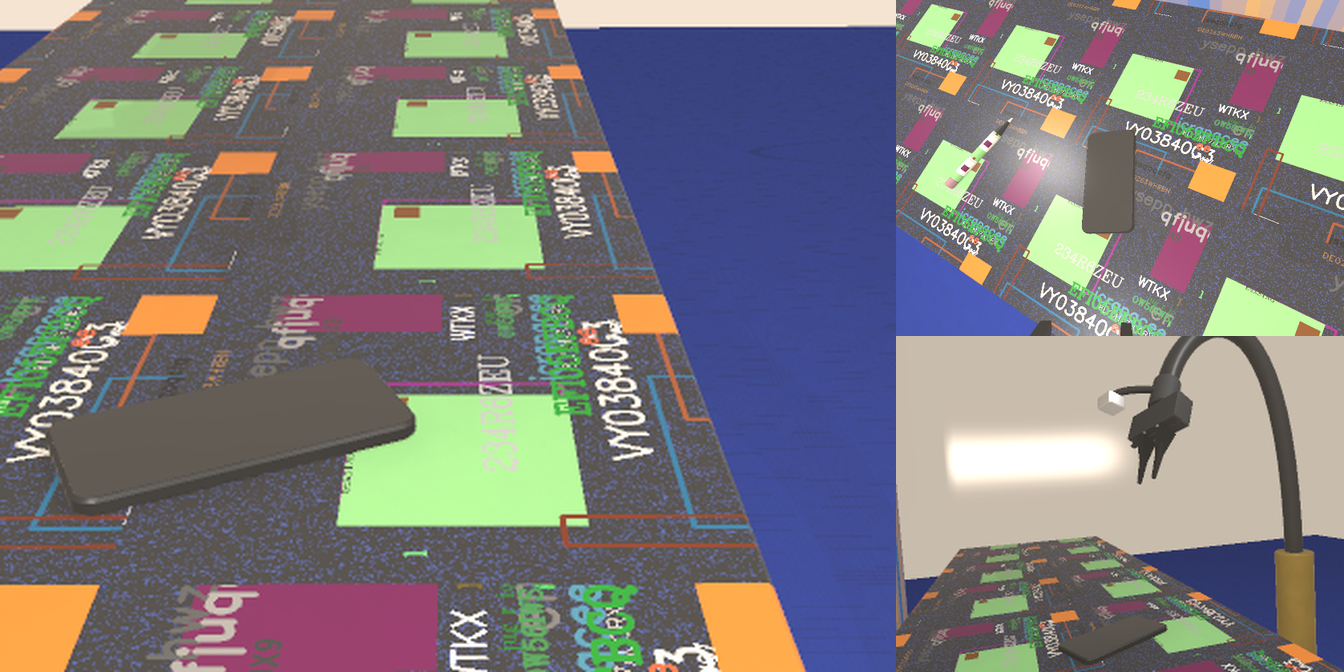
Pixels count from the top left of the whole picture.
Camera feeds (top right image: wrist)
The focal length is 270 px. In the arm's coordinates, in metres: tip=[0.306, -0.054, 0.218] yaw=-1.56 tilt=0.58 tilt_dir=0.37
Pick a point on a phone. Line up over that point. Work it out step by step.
Phone: at (1109, 183)
Spot straight below the gripper: (1157, 291)
Error right in the picture ≈ -0.067 m
Error up in the picture ≈ 0.139 m
Picture right, in the arm's axes = (cos(yaw), sin(yaw)) = (cos(-1.56), sin(-1.56)) = (0.011, -1.000)
Picture up, in the arm's axes = (-sin(yaw), cos(yaw)) = (1.000, 0.011)
Move = error right × picture right + error up × picture up = -0.067 × (0.011, -1.000) + 0.139 × (1.000, 0.011) = (0.138, 0.069) m
Target = tip + move = (0.306, -0.054) + (0.138, 0.069) = (0.444, 0.015) m
Length of the move = √(0.138² + 0.069²) = 0.154 m
Lined up before the move (within 0.02 m)? 0.154 ≥ 0.02, so no
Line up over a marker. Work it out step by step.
Marker: at (976, 155)
Spot straight below the gripper: (1157, 291)
Error right in the picture ≈ -0.291 m
Error up in the picture ≈ 0.195 m
Picture right, in the arm's axes = (cos(yaw), sin(yaw)) = (cos(-1.56), sin(-1.56)) = (0.011, -1.000)
Picture up, in the arm's axes = (-sin(yaw), cos(yaw)) = (1.000, 0.011)
Move = error right × picture right + error up × picture up = -0.291 × (0.011, -1.000) + 0.195 × (1.000, 0.011) = (0.192, 0.293) m
Target = tip + move = (0.306, -0.054) + (0.192, 0.293) = (0.498, 0.239) m
Length of the move = √(0.192² + 0.293²) = 0.350 m
Lined up before the move (within 0.02 m)? 0.350 ≥ 0.02, so no
